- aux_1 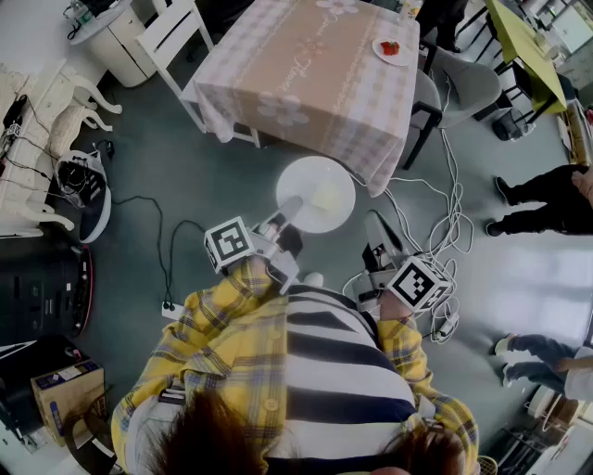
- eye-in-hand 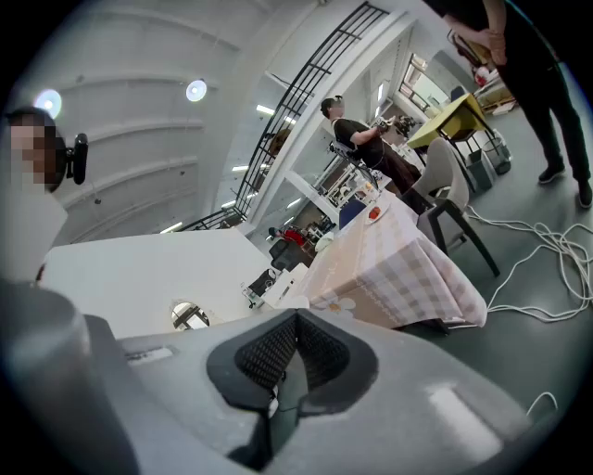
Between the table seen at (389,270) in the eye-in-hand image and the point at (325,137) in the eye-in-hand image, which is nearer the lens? The table seen at (389,270) in the eye-in-hand image, it seems.
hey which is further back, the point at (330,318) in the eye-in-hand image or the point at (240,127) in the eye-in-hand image I'd go with the point at (240,127) in the eye-in-hand image.
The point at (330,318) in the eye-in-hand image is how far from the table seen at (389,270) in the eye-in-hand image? Approximately 0.33 m.
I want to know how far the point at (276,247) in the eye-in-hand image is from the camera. Maybe 1.99 m.
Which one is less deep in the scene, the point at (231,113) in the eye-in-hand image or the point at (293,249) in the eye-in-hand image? I'd say the point at (293,249) in the eye-in-hand image.
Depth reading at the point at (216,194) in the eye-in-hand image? Close to 5.11 m.
